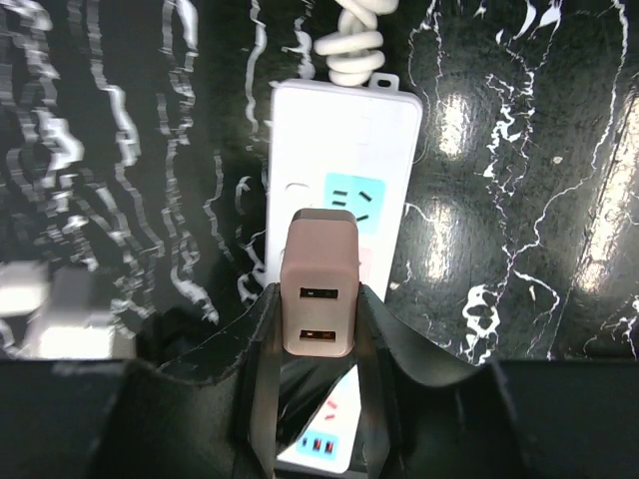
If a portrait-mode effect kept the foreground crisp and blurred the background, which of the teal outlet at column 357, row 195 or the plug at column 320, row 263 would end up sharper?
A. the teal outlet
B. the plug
B
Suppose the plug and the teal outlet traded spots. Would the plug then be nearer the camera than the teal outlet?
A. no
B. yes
A
